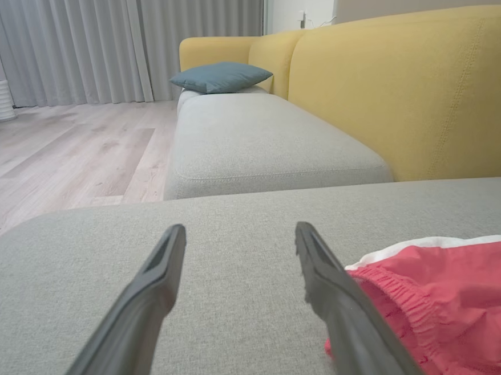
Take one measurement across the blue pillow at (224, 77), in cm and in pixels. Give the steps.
True size ≈ 65.0 cm
Edges: (170, 80), (271, 75)
Apparent size = √((271 - 170)² + (80 - 75)²) = 101 px
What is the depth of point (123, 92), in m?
3.42
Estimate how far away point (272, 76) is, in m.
1.77
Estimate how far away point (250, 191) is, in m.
0.63
